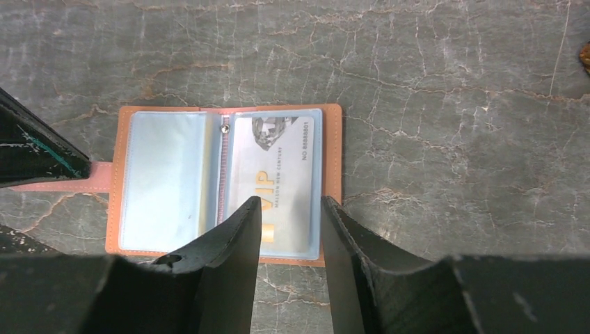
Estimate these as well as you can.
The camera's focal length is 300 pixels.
### To center the gripper on the wallet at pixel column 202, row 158, go left or right? Tell me briefly.
Hmm, left.

### How far in front of the tool tip does the wallet sit along the gripper's axis, ignoring sideways offset? Tell me briefly.
Around 0.055 meters to go.

